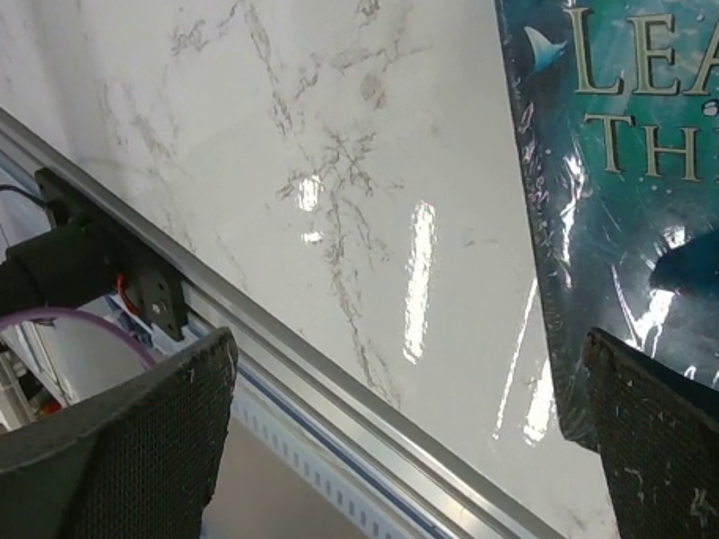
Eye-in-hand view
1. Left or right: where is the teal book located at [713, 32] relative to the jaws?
right
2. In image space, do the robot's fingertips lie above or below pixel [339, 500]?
above
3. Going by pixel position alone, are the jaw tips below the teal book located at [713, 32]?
yes
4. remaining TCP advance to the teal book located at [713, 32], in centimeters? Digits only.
2.2
